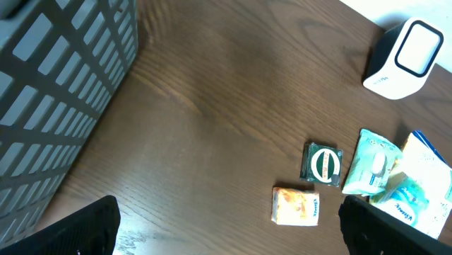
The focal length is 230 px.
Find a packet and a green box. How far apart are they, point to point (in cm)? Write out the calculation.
Packet: at (377, 153), depth ≈ 39.7 cm
Green box: at (322, 156), depth ≈ 38.4 cm
Offset across the image ≈ 10.3 cm
Depth offset = 39.7 − 38.4 = 1.3 cm
Straight-line distance = √(offset across the image² + depth offset²) = √(10.3² + 1.3²) = 10.4 cm
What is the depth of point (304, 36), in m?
0.437
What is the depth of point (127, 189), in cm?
33.4
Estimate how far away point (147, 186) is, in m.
0.340
